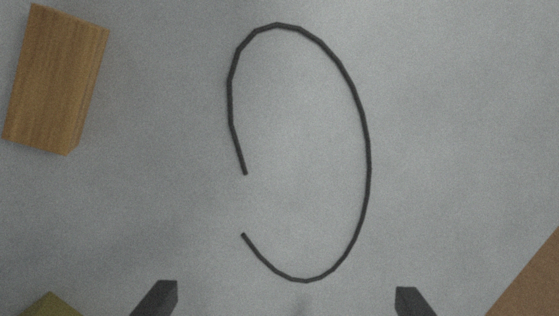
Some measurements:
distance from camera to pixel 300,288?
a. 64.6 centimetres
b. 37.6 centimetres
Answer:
b. 37.6 centimetres
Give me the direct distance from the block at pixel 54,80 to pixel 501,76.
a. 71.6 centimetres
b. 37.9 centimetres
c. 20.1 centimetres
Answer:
b. 37.9 centimetres
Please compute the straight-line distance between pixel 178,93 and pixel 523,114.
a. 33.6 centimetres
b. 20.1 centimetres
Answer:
a. 33.6 centimetres
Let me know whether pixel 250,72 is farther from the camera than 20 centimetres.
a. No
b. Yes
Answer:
b. Yes
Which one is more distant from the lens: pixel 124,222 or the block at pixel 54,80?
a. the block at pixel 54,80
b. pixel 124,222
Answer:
b. pixel 124,222
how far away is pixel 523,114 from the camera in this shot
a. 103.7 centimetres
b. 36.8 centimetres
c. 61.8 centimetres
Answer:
b. 36.8 centimetres
